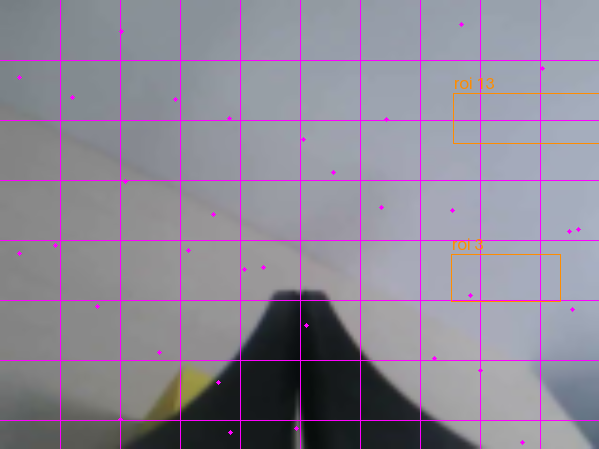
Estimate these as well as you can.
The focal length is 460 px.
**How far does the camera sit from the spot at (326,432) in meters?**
0.062 m

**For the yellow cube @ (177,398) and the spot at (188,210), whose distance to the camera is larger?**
the spot at (188,210)

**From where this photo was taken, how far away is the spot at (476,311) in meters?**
0.923 m

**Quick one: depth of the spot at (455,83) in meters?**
0.679 m

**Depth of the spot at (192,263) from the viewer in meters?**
0.558 m

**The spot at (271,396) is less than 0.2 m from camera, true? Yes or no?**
yes

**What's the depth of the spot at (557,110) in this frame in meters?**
0.730 m

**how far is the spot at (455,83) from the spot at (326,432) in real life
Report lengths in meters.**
0.689 m

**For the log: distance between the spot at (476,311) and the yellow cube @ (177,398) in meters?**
0.768 m

